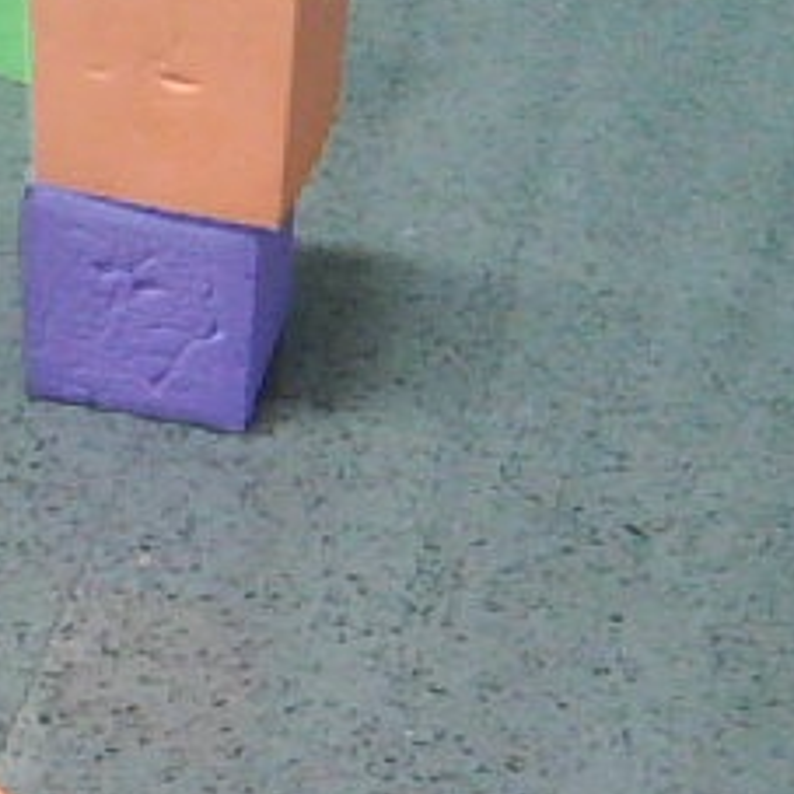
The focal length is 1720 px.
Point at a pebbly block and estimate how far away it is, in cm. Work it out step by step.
Position in the image: (155, 306)
Endpoints: (27, 290), (282, 331)
Size in pixels = sqrt((282 - 27)^2 + (331 - 290)^2) = 258 px
Actual size: about 6.5 cm
Depth = focal length * actual size / size in pixels = 1720 * 6.5 / 258 = 43.3 cm
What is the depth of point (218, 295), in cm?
41.2
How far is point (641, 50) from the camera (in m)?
0.625
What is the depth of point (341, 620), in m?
0.385
